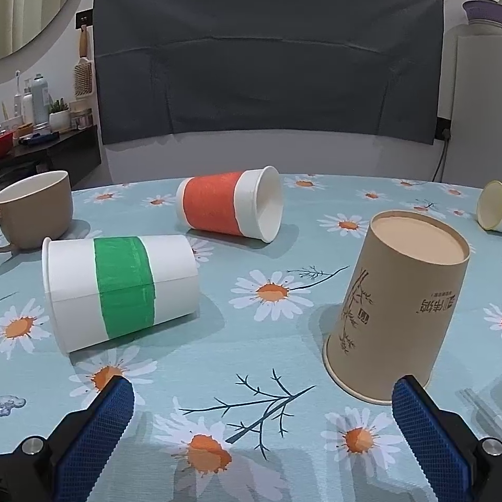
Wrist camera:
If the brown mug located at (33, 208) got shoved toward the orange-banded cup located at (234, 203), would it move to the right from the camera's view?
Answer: yes
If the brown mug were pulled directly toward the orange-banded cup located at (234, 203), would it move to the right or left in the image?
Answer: right
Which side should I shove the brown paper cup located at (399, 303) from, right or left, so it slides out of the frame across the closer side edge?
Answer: left
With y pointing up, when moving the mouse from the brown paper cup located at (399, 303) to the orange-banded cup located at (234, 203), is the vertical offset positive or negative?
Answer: positive
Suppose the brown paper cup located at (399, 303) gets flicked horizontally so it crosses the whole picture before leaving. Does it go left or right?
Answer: left
